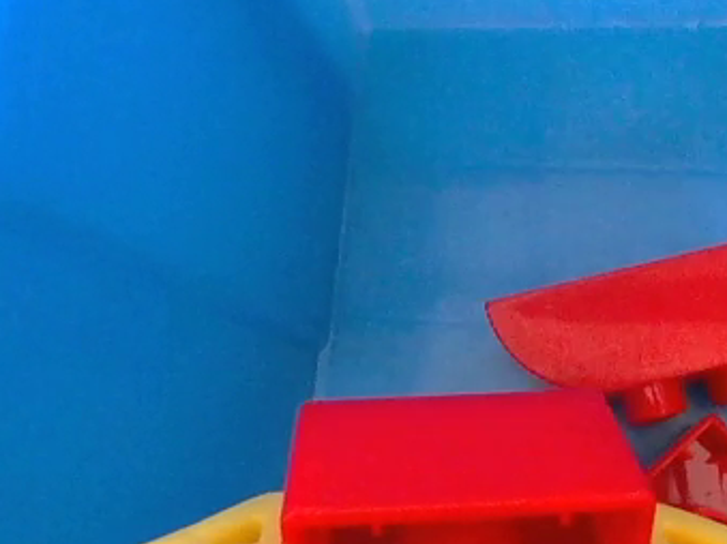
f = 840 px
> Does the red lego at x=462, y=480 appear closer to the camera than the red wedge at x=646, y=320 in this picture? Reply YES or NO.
YES.
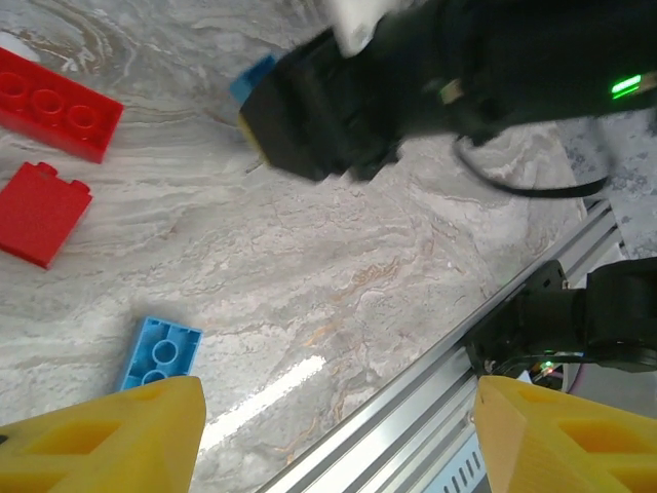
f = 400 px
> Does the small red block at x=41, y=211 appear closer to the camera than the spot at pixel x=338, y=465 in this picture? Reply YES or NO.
YES.
